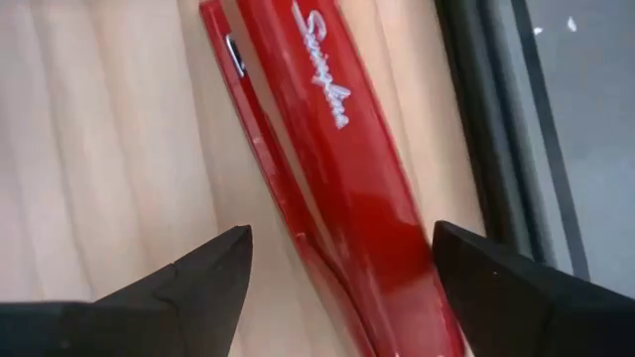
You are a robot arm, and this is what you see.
- how much do i slide the jaws over and up or down so they're lined up on the stapler near <337, 170>
No need to be exact. Answer in a sentence.
- The in-plane displacement between the gripper axis and the stapler near <337, 170> amounts to 4 millimeters to the left and 26 millimeters up.
